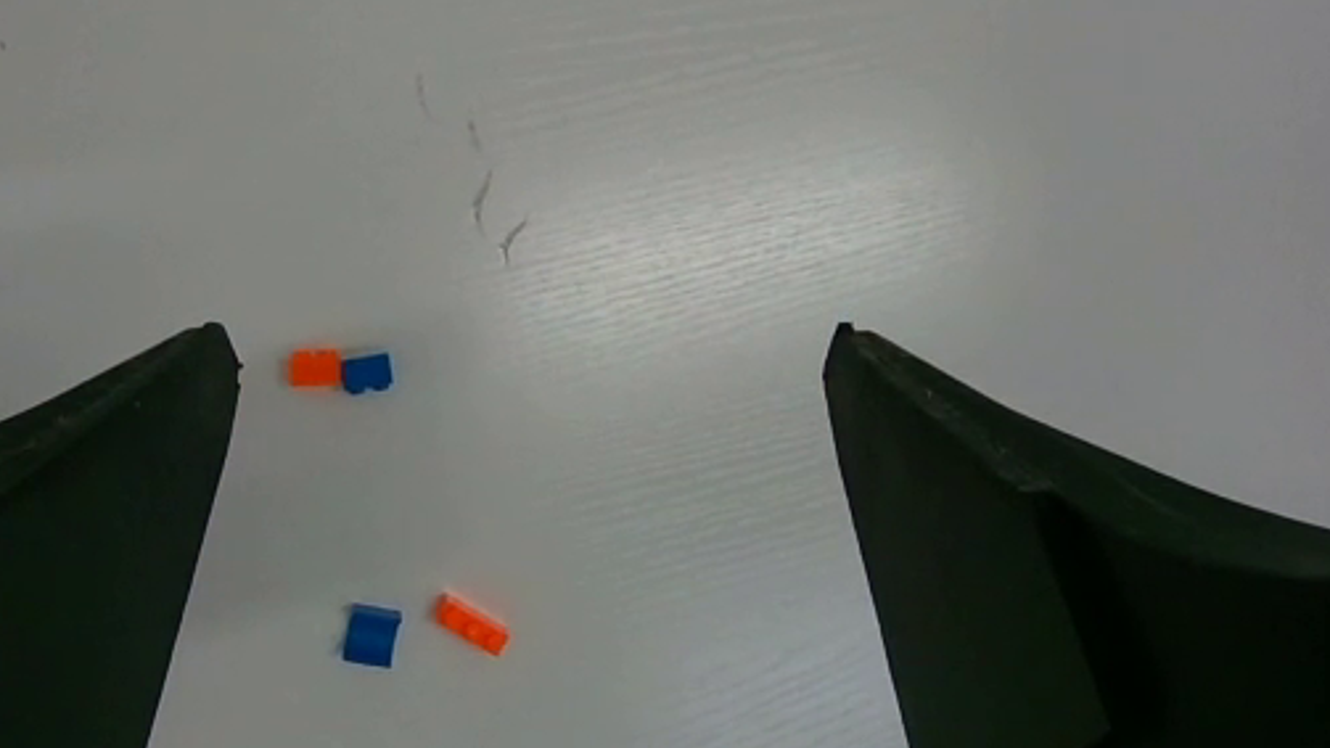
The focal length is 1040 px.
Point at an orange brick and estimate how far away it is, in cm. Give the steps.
Location: (453, 617)
Opposite edges: (438, 605), (507, 644)
Apparent size = √((507 − 438)² + (644 − 605)²) = 79 px
Actual size ≈ 2.6 cm
Distance = focal length × actual size ÷ apparent size = 1040 × 2.6 ÷ 79 = 34.2 cm
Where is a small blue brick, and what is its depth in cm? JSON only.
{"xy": [371, 630], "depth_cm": 33.1}
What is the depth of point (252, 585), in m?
0.33
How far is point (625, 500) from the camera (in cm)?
35.4
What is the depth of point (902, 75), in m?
0.39
